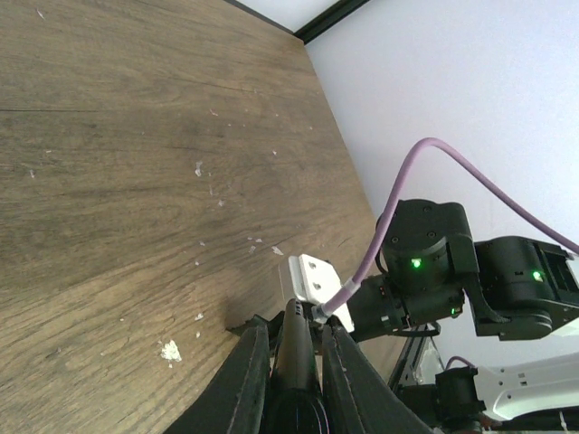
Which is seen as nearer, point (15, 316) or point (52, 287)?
point (15, 316)

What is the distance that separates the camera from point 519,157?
71.2 cm

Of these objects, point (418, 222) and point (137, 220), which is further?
point (137, 220)

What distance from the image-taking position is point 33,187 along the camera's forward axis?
9.98 inches

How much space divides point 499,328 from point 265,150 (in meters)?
0.375

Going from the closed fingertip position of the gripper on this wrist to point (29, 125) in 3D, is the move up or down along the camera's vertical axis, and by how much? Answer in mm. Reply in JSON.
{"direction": "up", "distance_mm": 107}

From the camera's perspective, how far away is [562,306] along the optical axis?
0.276 metres

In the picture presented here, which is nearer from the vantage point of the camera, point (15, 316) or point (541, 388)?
point (15, 316)

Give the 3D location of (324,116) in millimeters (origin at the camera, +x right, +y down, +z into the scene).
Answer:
(69, -229, 780)

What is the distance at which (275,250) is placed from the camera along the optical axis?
46.9cm

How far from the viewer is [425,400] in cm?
55.9

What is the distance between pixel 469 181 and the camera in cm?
76.2

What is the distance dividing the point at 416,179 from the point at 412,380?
1.403 ft

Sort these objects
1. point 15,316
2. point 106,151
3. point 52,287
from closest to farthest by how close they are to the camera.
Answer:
point 15,316
point 52,287
point 106,151

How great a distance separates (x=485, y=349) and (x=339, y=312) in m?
0.682

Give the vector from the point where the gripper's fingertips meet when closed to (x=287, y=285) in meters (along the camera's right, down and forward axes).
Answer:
(-0.005, 0.019, 0.197)

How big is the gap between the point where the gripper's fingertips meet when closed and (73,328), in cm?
21.8

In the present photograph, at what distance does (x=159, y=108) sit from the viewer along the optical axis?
383mm

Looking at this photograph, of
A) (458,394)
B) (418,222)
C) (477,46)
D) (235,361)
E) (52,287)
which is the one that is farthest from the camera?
(477,46)

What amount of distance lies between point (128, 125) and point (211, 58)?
0.211 m

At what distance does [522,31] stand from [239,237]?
681mm

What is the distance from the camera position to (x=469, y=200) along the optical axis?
769mm

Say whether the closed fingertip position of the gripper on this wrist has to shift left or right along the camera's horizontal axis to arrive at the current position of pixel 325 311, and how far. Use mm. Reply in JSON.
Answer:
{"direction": "right", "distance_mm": 25}

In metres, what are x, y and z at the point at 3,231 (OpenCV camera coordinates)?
(-0.190, 0.008, 0.230)

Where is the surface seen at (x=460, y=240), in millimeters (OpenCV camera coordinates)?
(125, 16, 264)

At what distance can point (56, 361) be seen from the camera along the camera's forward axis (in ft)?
0.755

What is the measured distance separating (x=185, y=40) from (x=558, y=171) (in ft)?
2.337
